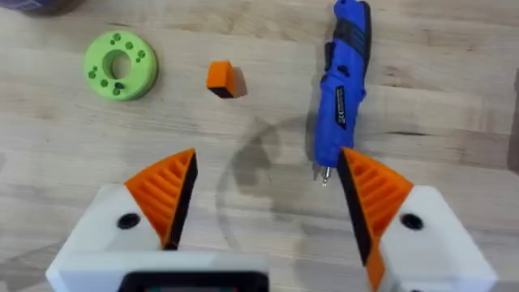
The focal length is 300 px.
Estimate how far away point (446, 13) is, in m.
0.384
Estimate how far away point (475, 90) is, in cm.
38.4
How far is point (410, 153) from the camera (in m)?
0.387
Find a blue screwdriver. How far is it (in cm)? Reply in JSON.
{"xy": [349, 49], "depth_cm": 35.1}
